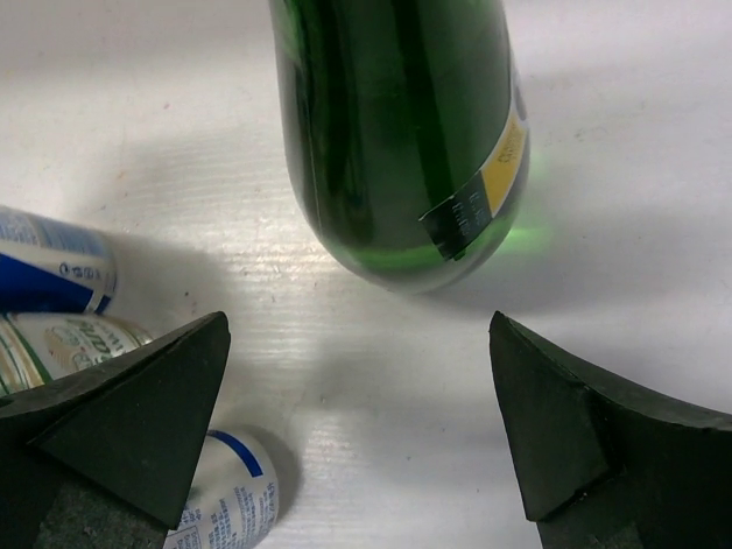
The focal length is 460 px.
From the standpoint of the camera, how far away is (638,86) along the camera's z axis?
19.7 centimetres

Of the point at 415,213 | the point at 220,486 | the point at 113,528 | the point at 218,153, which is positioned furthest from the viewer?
the point at 218,153

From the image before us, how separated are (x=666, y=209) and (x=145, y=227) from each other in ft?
0.789

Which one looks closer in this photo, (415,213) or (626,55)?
(415,213)

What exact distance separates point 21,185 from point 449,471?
258 mm

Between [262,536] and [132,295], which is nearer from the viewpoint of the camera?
[262,536]

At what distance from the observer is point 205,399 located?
13.2cm

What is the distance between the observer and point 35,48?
0.248m

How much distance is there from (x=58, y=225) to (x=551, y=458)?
0.684 ft

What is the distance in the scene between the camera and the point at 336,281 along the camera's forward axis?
211 millimetres

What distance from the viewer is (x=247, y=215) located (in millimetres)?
220

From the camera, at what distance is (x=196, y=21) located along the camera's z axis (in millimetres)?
235

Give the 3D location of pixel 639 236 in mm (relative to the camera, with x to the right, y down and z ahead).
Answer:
(116, -16, 192)

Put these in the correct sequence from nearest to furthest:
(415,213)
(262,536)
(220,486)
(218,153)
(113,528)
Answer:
(113,528) < (415,213) < (220,486) < (262,536) < (218,153)

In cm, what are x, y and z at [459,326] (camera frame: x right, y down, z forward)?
(4.1, 2.3, 20.0)

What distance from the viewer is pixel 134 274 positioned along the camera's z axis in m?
0.227

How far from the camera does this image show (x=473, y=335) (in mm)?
199

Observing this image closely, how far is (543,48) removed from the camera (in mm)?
205

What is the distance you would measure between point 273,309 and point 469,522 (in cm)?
12.6

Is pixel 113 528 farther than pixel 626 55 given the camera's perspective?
No

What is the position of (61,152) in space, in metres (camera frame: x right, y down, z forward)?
(-0.160, -0.064, 0.239)

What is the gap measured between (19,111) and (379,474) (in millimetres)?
264

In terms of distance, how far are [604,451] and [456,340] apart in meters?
0.124
